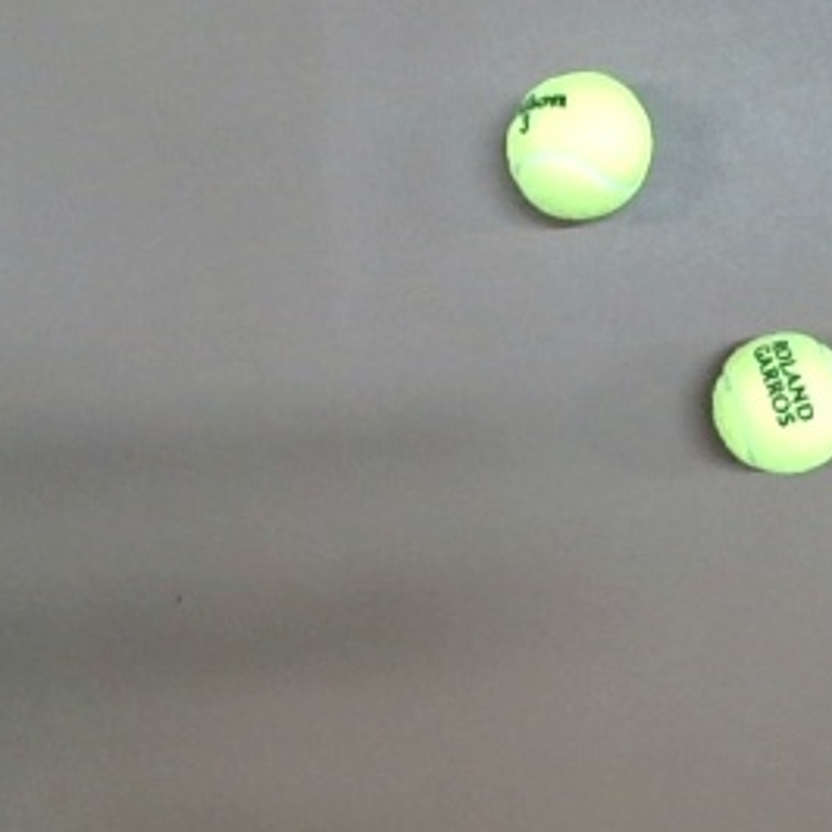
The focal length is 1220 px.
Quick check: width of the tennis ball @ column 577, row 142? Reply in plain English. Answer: The tennis ball @ column 577, row 142 is roughly 6.6cm across.
